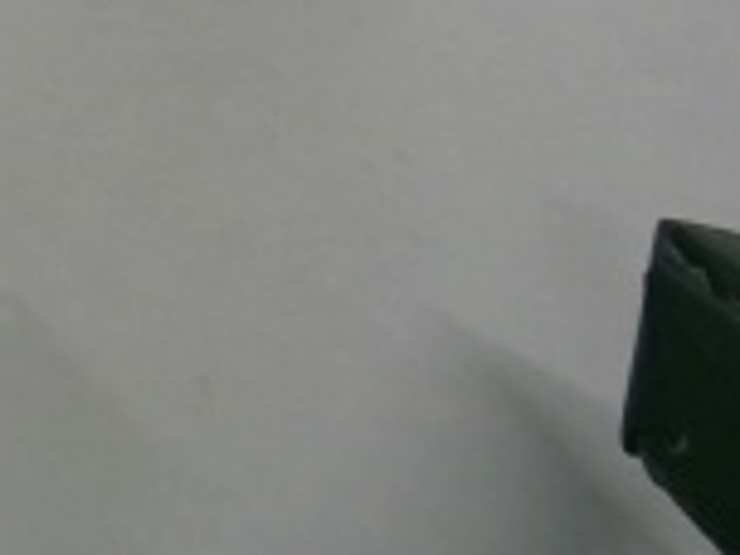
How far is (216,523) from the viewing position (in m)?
0.108

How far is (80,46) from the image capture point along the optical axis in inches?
5.07

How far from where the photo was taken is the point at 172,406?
0.367ft

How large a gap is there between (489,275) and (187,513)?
45mm

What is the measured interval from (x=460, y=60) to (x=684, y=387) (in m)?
0.062

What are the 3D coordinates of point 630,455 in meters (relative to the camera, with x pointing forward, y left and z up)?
(0.117, -0.025, -0.018)

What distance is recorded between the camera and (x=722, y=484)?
0.292 feet

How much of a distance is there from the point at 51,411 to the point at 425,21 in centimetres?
7.1

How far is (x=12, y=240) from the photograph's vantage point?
0.378 feet

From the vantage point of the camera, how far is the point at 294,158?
129 mm

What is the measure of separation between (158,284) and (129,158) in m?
0.017

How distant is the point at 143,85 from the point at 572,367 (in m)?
0.060

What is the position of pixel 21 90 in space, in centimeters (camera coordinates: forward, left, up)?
(12.4, 4.2, 2.3)

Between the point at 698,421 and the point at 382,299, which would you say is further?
the point at 382,299

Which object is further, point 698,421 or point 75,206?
point 75,206

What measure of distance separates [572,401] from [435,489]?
0.062 feet

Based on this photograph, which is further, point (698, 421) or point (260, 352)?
point (260, 352)

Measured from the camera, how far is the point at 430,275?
0.413ft

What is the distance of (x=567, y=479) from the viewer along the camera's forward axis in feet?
0.394

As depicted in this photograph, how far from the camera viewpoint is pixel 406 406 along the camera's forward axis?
0.119m

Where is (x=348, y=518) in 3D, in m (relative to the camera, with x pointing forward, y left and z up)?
(0.112, 0.003, -0.025)
